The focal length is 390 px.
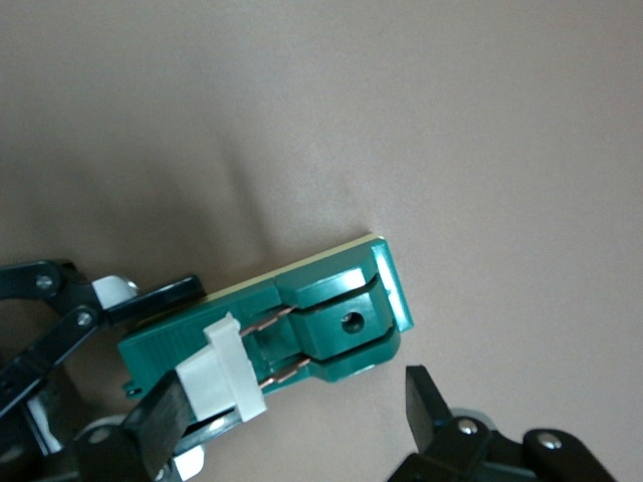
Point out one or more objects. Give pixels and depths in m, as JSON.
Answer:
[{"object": "lever", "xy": [226, 367], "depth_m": 0.140}, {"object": "switch", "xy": [302, 332], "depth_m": 0.152}]

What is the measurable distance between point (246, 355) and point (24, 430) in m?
0.083

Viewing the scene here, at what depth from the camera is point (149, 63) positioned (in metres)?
0.170

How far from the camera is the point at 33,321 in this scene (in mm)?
171

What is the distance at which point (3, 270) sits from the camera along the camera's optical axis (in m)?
0.136

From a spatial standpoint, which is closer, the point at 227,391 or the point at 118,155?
the point at 227,391

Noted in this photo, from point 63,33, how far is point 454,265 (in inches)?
8.24

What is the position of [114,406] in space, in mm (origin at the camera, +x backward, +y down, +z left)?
(-181, 77, 99)

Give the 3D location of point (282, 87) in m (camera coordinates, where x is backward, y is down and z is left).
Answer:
(-0.180, -0.072, 0.019)

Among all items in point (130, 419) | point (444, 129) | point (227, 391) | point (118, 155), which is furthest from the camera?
point (444, 129)

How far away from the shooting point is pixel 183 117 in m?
0.175

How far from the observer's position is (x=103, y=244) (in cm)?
17.4

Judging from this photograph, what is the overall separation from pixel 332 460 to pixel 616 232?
0.202 m

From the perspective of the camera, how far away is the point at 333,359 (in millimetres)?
152

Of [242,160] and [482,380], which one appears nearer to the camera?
[242,160]

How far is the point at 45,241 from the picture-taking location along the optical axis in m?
0.170

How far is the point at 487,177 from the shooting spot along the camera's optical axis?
0.201 meters

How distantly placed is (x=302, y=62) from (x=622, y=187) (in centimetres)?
18.7
